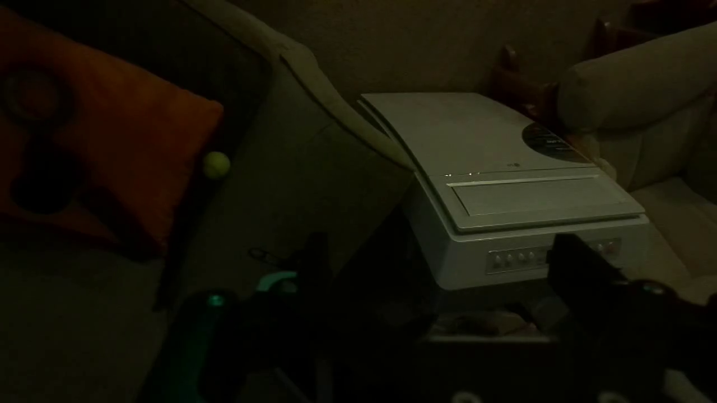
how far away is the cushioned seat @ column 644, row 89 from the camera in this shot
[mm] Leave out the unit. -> 1097
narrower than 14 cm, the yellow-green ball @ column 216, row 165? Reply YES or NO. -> YES
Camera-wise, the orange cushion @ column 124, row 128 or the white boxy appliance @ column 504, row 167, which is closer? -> orange cushion
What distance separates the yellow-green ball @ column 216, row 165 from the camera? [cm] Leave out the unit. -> 89.9
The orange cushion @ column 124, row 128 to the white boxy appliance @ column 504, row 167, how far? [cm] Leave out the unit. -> 77.2
